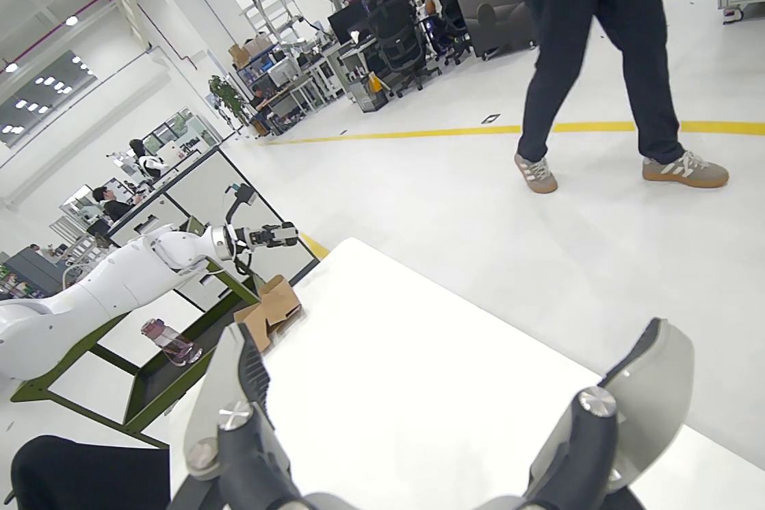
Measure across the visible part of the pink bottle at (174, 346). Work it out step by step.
True size: about 19.0 cm
Edge pixels: (143, 326), (195, 361)
Apparent size = sqrt((195 - 143)^2 + (361 - 326)^2) = 63 px
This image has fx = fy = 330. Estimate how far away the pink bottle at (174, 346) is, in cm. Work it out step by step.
Distance = focal length * true size / apparent size = 330 * 19.0 / 63 = 99.5 cm
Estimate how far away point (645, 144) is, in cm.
125.5
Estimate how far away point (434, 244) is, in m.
1.779
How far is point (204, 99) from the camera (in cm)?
561.9
